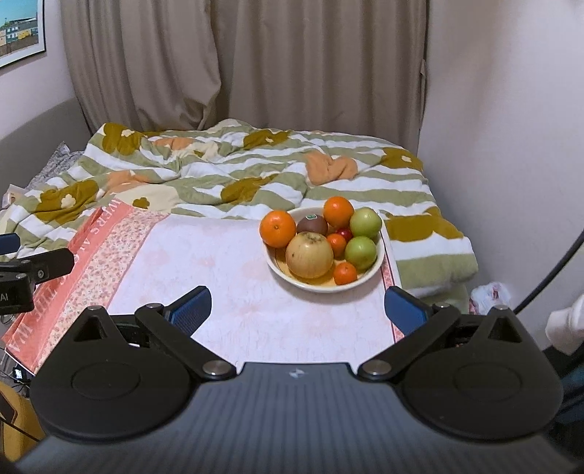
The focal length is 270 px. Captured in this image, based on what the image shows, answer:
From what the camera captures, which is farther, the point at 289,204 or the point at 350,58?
the point at 350,58

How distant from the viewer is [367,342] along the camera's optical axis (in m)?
0.34

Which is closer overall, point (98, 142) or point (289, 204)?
point (289, 204)

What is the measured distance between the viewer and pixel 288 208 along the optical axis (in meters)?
0.86

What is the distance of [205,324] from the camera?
0.36 meters

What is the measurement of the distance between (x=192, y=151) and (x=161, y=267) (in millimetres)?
848

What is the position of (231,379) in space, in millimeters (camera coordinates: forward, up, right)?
(54, -35, -14)

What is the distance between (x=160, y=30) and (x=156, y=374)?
1.64m

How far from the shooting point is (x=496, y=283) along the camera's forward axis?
0.68 m

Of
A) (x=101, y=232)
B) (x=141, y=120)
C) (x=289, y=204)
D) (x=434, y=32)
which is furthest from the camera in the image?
(x=141, y=120)

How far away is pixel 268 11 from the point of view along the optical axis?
1090 mm

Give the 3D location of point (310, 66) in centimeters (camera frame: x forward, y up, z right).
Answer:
(128.0, 84.4, 8.4)

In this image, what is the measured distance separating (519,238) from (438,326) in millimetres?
806

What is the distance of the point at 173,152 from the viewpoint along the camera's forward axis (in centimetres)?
115.1

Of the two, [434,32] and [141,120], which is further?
[141,120]

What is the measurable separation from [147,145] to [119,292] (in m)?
0.94

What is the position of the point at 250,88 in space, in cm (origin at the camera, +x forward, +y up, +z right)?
(136.8, 76.1, -24.9)

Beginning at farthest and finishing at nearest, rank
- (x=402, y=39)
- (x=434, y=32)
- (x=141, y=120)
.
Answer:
(x=141, y=120) → (x=402, y=39) → (x=434, y=32)

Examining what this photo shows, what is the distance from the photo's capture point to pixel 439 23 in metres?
0.88

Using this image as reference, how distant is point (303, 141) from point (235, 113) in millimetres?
500

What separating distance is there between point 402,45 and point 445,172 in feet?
2.37

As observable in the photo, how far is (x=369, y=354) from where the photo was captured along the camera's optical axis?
322 mm

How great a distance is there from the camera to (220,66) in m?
1.25
